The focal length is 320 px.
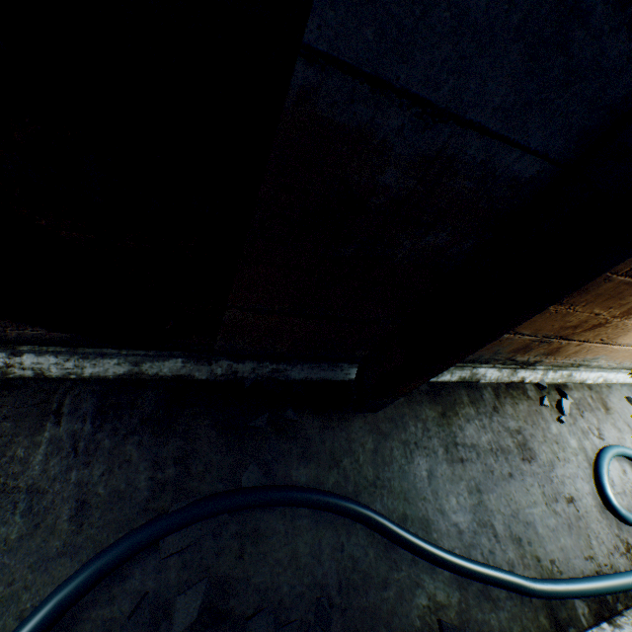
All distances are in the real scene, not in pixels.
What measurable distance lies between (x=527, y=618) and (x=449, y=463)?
2.73 ft

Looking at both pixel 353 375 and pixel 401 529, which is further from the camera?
pixel 353 375

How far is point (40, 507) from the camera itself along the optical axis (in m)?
1.28

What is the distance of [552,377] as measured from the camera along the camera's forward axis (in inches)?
118

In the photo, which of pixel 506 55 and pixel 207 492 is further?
pixel 207 492

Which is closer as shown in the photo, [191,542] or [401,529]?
[191,542]

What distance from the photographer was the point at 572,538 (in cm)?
216

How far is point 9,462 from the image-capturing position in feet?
4.31

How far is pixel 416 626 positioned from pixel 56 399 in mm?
2046

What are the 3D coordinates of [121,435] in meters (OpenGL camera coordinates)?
(-0.93, -0.57, -1.51)

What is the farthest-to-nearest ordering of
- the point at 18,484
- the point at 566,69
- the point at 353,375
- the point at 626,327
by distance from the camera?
the point at 626,327, the point at 353,375, the point at 18,484, the point at 566,69

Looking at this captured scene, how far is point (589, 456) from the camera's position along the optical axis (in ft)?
8.81

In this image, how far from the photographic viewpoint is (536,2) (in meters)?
0.67

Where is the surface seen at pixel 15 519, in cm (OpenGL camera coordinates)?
(-117, -79, -123)

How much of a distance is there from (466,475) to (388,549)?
78cm

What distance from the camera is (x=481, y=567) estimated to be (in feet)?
5.65

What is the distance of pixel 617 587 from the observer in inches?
77.1

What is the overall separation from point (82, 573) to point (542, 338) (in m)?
2.85

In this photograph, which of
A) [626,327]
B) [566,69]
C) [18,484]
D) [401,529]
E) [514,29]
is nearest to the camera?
[514,29]

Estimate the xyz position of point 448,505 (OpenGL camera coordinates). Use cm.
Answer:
(82, -117, -195)

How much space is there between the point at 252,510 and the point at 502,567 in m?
1.54

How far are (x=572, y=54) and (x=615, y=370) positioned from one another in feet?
12.5

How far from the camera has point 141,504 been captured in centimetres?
140
